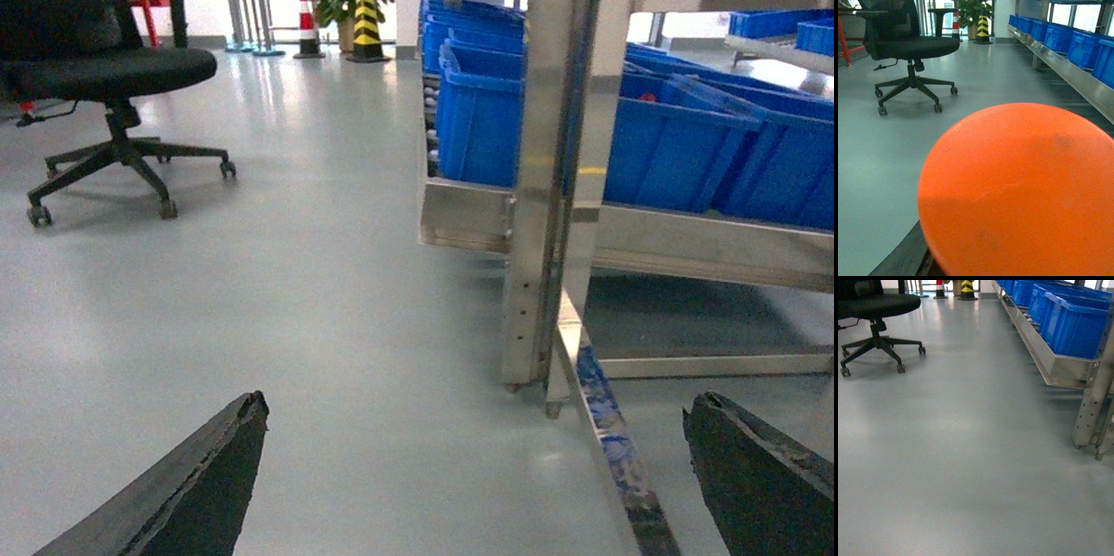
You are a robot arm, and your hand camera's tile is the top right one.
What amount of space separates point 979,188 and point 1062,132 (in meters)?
0.034

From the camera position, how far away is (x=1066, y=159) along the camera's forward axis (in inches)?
2.84

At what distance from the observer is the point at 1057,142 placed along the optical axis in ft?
0.248

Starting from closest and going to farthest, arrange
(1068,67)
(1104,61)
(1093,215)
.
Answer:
(1093,215)
(1104,61)
(1068,67)

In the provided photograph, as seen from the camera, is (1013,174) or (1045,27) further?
(1045,27)

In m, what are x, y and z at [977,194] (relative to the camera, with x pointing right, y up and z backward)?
(0.001, -0.017, -0.069)

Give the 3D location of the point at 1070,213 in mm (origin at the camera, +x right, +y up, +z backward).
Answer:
(27, -21, -63)

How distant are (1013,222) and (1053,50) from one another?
1749 mm

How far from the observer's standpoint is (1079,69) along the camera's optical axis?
1.130m

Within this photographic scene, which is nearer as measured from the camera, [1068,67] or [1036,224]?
[1036,224]

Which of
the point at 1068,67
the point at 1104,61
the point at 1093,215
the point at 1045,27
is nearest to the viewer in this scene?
the point at 1093,215

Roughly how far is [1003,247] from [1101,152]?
0.142ft

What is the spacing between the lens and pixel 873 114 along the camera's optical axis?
1.572 m

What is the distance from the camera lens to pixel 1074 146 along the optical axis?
74 mm

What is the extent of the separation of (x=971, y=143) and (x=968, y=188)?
0.016 meters

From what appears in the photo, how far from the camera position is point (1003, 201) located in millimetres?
67

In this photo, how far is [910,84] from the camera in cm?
170.4

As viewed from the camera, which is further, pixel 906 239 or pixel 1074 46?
pixel 1074 46

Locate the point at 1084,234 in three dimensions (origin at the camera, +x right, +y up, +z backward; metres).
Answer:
(0.029, -0.026, -0.060)

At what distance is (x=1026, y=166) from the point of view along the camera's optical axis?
7.2 centimetres

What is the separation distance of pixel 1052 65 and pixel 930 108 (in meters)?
0.888

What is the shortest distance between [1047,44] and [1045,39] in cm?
9.0

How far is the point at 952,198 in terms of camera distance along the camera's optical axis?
0.069 metres
